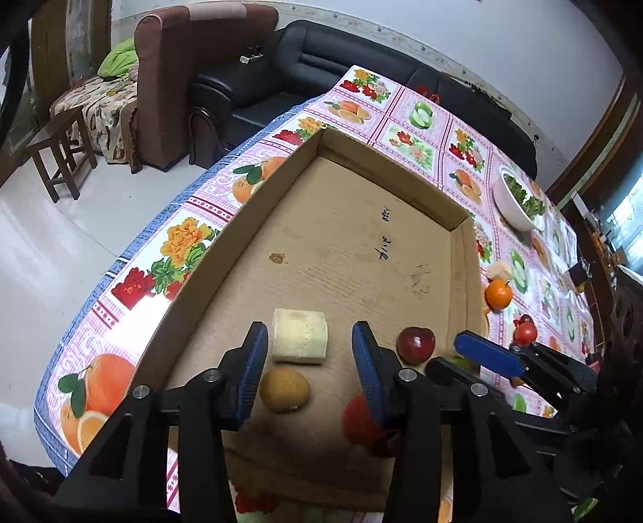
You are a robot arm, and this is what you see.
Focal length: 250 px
(1) By how much does the camera's distance to pixel (150, 99) exceed its distance to pixel (352, 320)?
Solution: About 61.8 centimetres
(2) Can you tell if pixel (336, 336) is more than 30 centimetres away from the camera? Yes or no?
Solution: No
(3) Pixel (293, 157) is further than pixel (217, 392) by how much?
Solution: About 14.0 centimetres
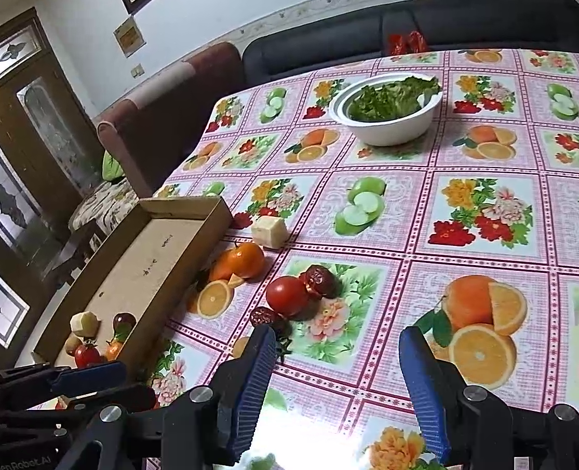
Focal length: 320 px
(4) By how much does the camera's distance to pixel (152, 239) exceed its distance to pixel (426, 163)?
Solution: About 12.1 centimetres
(5) Can you tell if pixel (512, 113) is more than 50 centimetres away from the camera? Yes or no?
Solution: No
